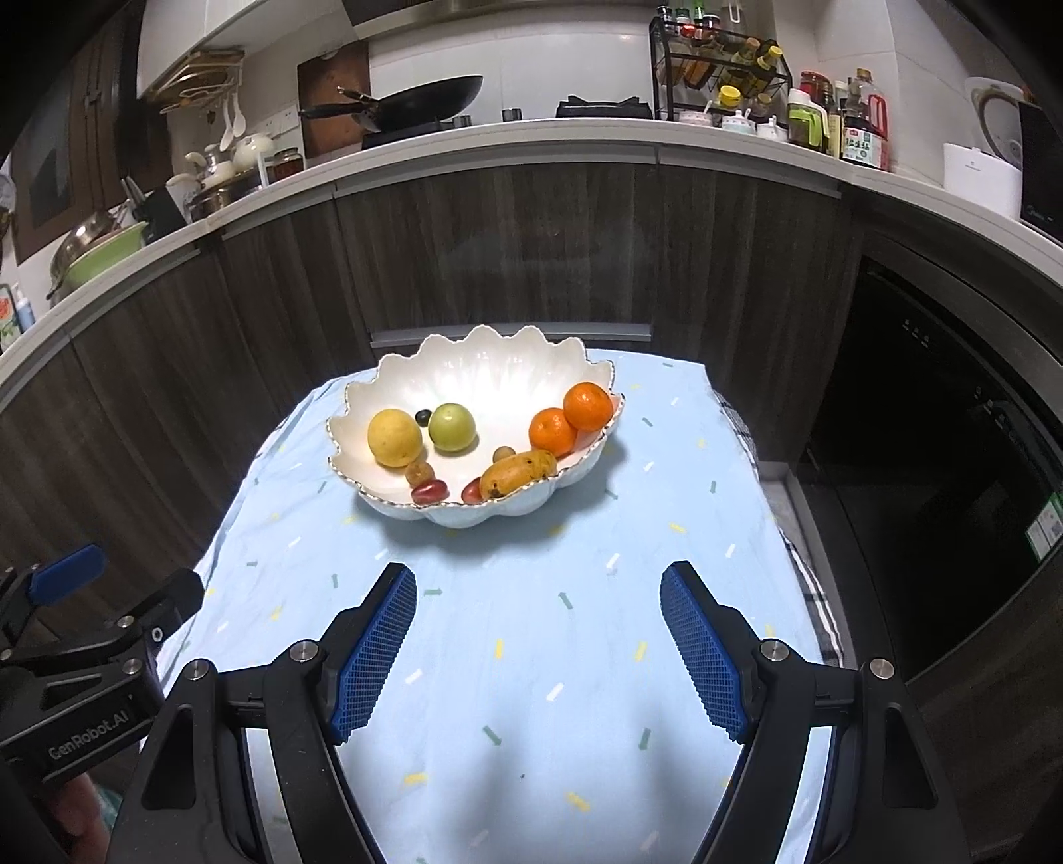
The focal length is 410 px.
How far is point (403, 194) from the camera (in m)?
0.59
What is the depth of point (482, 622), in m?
0.28
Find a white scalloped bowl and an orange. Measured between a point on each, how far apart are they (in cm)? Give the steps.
White scalloped bowl: pixel (515, 376), depth ≈ 47.0 cm
Orange: pixel (551, 433), depth ≈ 37.0 cm
Offset in the image plane ≈ 8.3 cm
Depth offset = 47.0 - 37.0 = 10.0 cm
Distance = √(offset in the image plane² + depth offset²) = √(8.3² + 10.0²) = 13.0 cm
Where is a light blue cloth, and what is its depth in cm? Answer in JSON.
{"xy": [610, 763], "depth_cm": 19.4}
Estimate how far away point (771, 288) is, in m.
0.63
